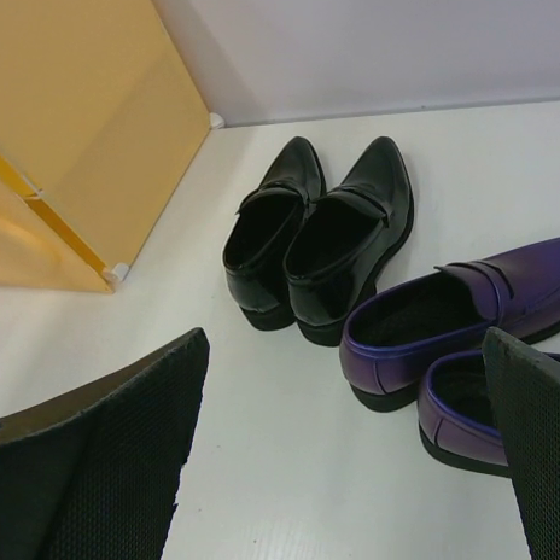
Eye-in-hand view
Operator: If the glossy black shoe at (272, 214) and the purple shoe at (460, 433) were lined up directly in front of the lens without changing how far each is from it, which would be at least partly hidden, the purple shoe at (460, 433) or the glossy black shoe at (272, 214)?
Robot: the glossy black shoe
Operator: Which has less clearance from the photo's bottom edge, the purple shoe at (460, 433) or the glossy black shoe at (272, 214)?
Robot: the purple shoe
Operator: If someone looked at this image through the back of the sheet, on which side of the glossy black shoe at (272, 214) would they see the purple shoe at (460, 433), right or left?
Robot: left
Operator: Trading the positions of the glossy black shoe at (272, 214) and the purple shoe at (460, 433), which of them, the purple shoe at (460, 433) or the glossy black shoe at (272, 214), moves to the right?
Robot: the glossy black shoe
